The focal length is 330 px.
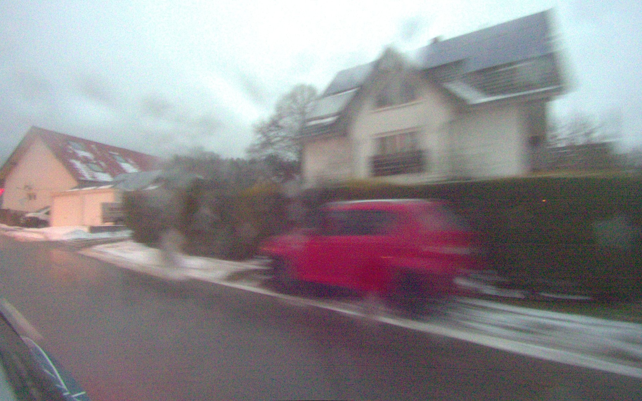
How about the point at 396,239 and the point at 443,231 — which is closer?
the point at 443,231

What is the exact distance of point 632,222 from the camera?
496 cm

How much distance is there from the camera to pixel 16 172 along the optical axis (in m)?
32.6

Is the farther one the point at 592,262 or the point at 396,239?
the point at 592,262

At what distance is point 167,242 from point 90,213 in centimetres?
1461

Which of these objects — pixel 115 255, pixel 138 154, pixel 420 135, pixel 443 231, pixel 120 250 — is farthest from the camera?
pixel 138 154

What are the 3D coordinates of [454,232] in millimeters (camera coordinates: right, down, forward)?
(1784, 415, 4305)

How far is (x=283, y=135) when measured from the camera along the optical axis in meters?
32.1

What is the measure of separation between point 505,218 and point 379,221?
7.27 ft

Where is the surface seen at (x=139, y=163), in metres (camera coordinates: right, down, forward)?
(-21.62, -4.25, 40.80)

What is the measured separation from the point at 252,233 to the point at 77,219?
20.1m

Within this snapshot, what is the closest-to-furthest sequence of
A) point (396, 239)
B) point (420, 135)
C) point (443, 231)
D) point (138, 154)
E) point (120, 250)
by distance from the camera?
point (443, 231) → point (396, 239) → point (120, 250) → point (420, 135) → point (138, 154)

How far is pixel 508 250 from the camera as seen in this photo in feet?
17.6

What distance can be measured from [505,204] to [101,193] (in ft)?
78.9

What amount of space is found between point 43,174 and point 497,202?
128 feet

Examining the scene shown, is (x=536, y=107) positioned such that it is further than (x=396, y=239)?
Yes

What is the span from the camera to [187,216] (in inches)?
426

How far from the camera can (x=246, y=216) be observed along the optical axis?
9095mm

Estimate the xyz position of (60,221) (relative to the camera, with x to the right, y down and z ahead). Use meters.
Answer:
(-17.74, 1.47, 23.16)

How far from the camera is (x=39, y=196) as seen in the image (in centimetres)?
3137

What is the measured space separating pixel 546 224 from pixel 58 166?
37.9 metres

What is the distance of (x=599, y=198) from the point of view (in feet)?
16.2

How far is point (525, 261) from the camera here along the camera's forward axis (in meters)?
5.18
